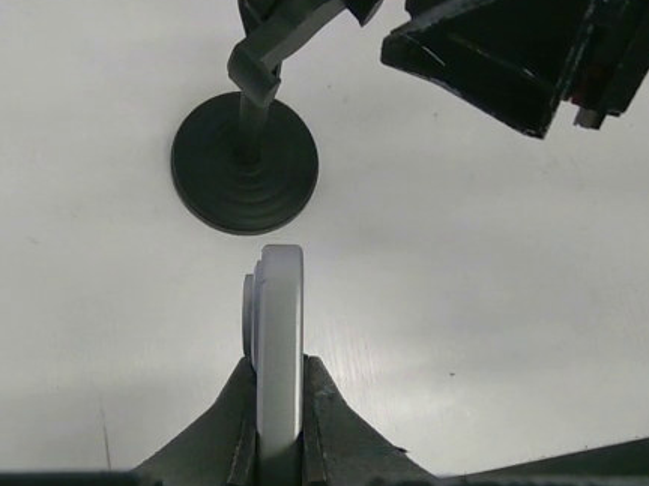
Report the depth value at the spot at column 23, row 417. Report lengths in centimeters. 38.3 centimeters
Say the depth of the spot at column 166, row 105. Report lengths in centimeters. 45.9 centimeters
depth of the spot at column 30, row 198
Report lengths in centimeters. 42.2 centimeters
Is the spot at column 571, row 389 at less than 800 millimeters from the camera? yep
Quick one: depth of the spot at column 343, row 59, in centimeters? 49.7 centimeters
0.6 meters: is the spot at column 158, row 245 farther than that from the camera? nope
